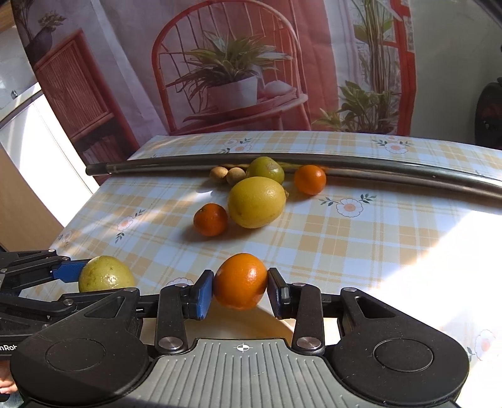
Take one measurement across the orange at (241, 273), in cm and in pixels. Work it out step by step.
True size: about 3.4 cm
Opposite edges: (234, 309), (246, 253)
Size in pixels = sqrt((246 - 234)^2 + (309 - 253)^2) = 57 px
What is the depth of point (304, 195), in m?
0.281
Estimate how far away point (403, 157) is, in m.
0.282
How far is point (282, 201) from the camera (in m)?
0.240
